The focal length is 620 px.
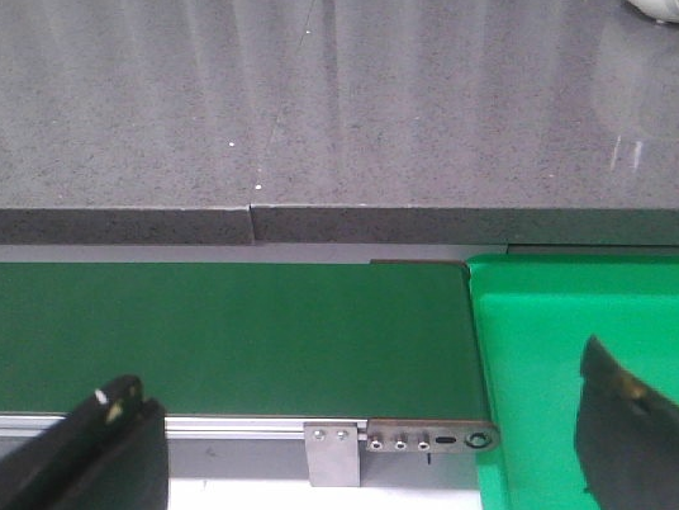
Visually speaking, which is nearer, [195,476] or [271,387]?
[271,387]

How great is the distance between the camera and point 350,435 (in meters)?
0.389

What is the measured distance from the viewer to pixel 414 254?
21.69 inches

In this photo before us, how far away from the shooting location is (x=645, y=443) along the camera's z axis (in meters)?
0.090

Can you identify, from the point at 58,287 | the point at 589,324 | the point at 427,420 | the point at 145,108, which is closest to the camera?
the point at 427,420

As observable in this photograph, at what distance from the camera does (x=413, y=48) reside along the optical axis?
80.1cm

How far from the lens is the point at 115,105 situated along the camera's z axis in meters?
0.686

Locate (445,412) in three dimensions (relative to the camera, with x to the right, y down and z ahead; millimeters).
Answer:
(65, 97, 385)

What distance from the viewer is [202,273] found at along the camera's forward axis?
49.2cm

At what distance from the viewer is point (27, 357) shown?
435mm

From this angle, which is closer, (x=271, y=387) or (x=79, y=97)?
(x=271, y=387)

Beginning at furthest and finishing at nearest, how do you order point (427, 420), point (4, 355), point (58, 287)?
point (58, 287), point (4, 355), point (427, 420)

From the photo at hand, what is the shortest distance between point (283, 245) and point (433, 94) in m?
0.270

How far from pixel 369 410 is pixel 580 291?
0.869 feet

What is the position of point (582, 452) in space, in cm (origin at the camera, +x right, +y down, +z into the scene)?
(4.3, 3.5, 11.2)

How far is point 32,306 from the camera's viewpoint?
0.473 meters

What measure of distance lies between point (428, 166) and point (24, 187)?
360 millimetres

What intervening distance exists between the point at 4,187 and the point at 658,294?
23.07 inches

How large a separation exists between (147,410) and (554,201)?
0.463m

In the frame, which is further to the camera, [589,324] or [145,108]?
[145,108]

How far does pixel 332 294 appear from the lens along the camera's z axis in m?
0.470

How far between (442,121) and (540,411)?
0.308 metres

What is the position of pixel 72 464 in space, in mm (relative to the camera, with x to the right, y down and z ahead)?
(-36, 28, 86)
